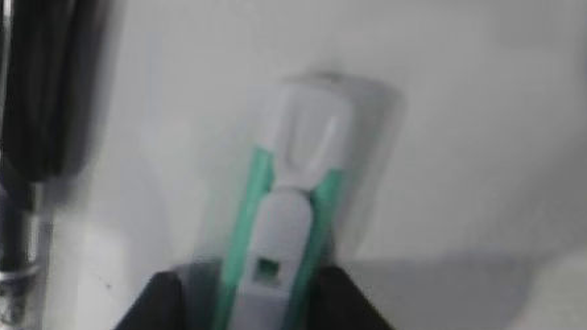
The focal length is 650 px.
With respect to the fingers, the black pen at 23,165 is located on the left.
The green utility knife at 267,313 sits 0.6in from the gripper's fingertips.
